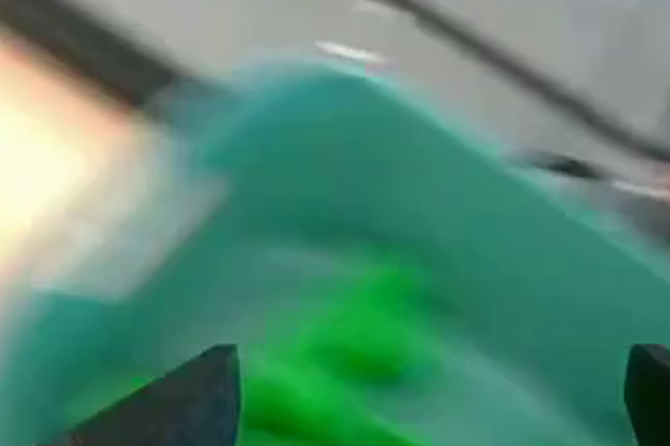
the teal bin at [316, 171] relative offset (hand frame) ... Left: 2.7cm, up: 0.6cm, forward: 11.2cm.
